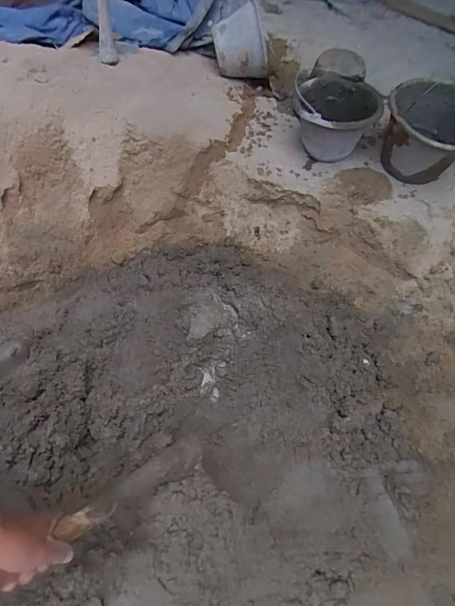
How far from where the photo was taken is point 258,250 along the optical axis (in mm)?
1230

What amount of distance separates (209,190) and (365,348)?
2.234ft

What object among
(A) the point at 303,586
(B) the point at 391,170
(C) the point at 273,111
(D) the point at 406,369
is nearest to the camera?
(A) the point at 303,586

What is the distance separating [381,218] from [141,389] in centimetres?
83.9

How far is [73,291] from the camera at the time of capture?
1.19 m

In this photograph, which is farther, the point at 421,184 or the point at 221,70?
the point at 221,70

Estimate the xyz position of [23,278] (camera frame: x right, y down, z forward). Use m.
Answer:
(-0.613, -0.073, 1.134)

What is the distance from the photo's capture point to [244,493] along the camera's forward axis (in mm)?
839

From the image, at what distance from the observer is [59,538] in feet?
1.71

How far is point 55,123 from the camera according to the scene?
1.05 metres

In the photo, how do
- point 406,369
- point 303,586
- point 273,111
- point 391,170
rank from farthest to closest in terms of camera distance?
point 273,111
point 391,170
point 406,369
point 303,586

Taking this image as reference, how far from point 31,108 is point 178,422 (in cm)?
92.0

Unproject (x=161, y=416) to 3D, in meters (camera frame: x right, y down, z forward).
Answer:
(-0.150, 0.261, 0.865)

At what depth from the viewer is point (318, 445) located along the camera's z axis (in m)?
0.84

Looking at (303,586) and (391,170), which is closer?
(303,586)

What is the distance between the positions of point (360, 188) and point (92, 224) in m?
0.84

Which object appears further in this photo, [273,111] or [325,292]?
[273,111]

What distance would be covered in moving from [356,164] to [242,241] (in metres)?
0.43

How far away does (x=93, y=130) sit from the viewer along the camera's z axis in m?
1.09

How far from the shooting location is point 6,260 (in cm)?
110.6

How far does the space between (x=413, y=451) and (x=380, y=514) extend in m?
0.19

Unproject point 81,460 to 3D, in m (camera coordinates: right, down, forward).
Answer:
(-0.303, 0.328, 0.786)

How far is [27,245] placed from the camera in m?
1.15
